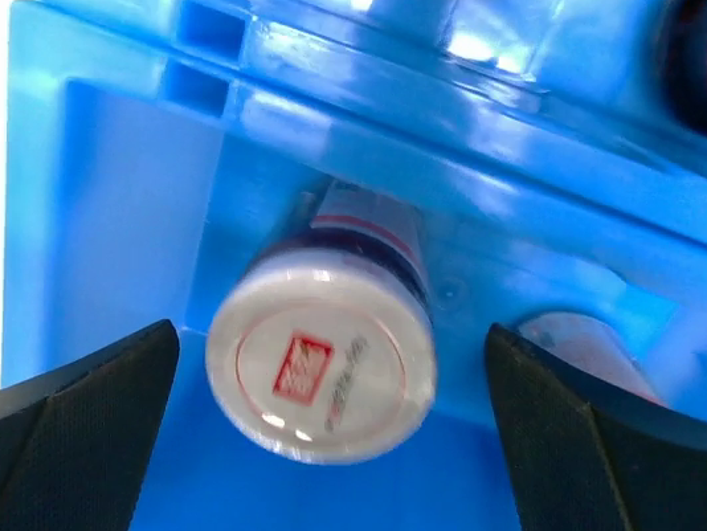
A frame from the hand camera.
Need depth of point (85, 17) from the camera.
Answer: The z-distance from the camera to point (85, 17) is 9.1 cm.
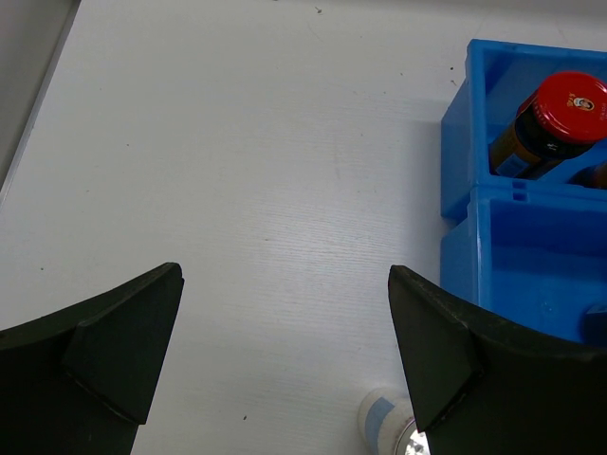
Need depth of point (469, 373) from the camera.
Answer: The z-distance from the camera to point (469, 373) is 7.8 cm.
